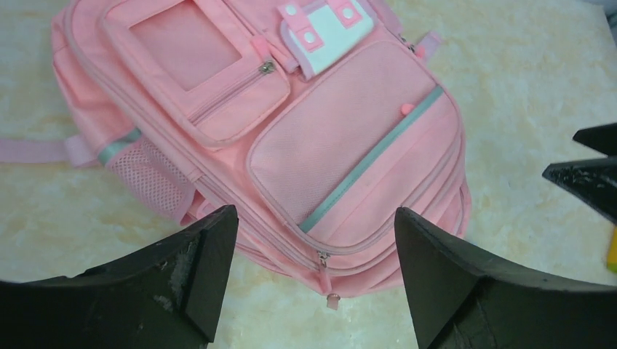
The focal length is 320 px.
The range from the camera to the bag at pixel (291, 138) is 29.2 centimeters.
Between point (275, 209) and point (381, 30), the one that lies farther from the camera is point (381, 30).
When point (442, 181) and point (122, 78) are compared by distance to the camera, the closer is point (122, 78).
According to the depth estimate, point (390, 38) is 35.0 centimeters from the camera.
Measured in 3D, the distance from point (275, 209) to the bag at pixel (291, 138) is 6.7 centimeters.
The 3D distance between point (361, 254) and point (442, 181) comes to 12.0 centimeters.
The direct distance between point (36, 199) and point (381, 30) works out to 40.6 centimeters.
